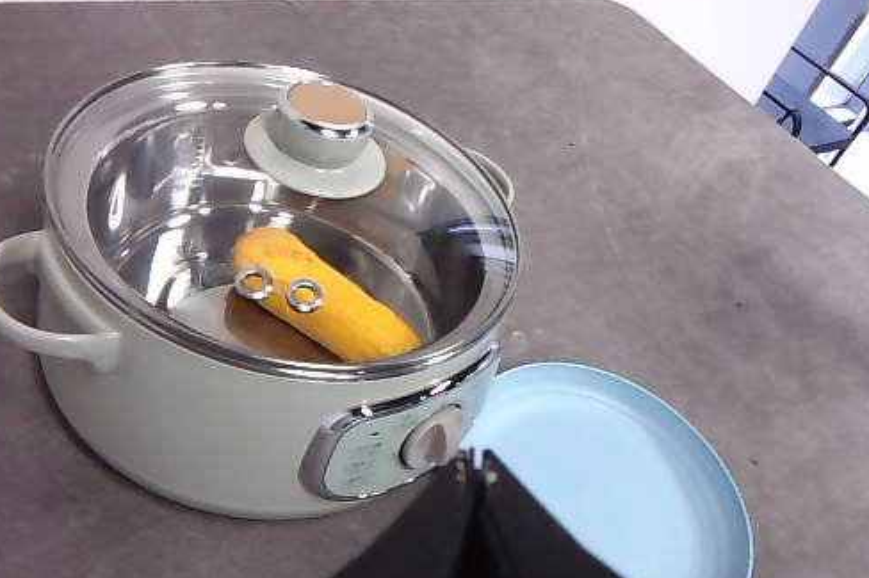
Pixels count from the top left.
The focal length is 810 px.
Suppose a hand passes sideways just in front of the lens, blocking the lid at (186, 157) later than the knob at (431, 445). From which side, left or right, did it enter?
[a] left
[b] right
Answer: [b] right
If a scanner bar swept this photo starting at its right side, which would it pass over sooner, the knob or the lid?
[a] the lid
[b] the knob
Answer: [b] the knob
